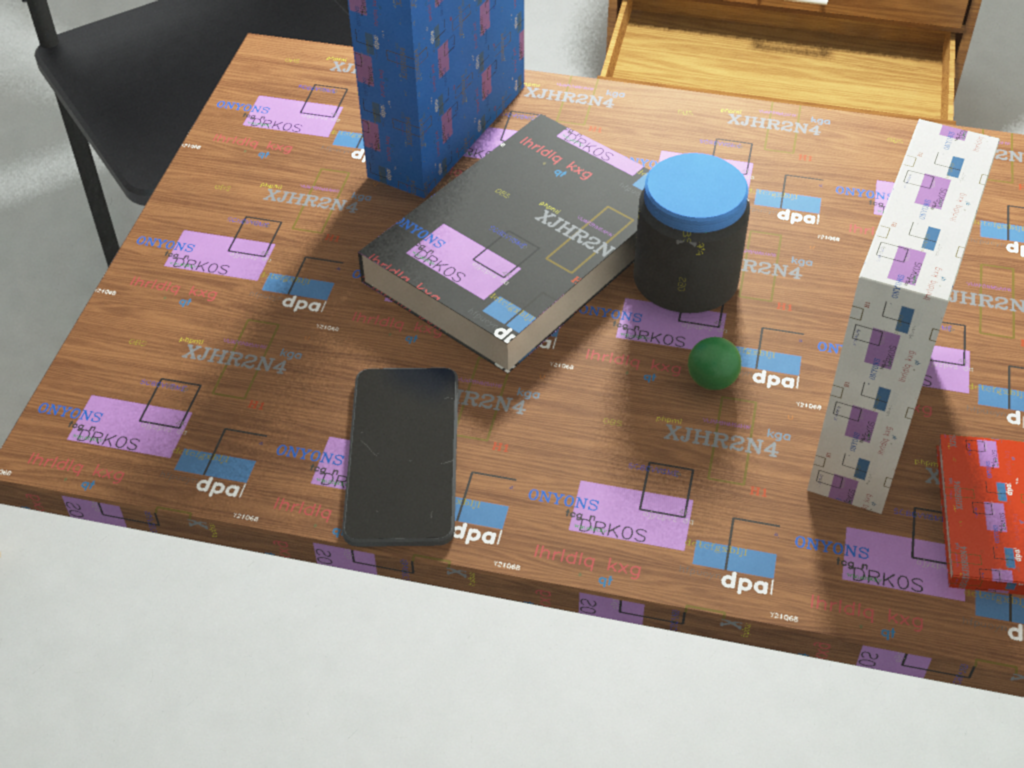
Which one is deeper in the image, the box at (899, 312) or the phone at (402, 458)?

That would be the phone.

From the camera, how far is the ball at (714, 363)? A rough figure will do.

103cm.

Which of pixel (533, 61) and pixel (144, 298) is the camera farther from?

Farther: pixel (533, 61)

i need the depth for pixel (743, 163)
A rough figure will do.

124cm.

what depth is the book at (513, 242) at
A rough figure will do.

I'd estimate 112cm.

is pixel (803, 508) closer than 50cm to the camera
Yes or no?

No.

Is the gap between the camera and pixel (878, 468) smaller than 60cm? Yes or no?

No.

